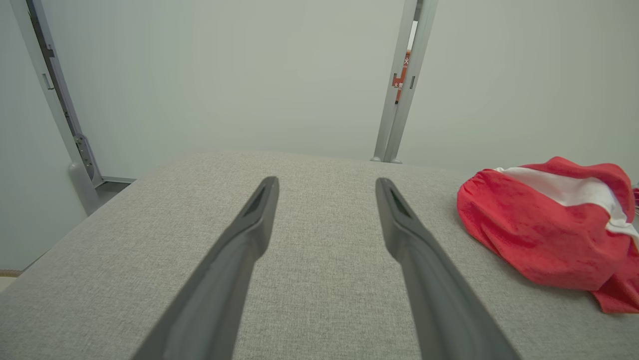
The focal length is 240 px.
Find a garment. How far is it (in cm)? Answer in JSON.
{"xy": [546, 213], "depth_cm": 24.2}
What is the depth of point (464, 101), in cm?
71.5
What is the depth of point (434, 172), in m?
0.46
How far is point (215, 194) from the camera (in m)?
0.34
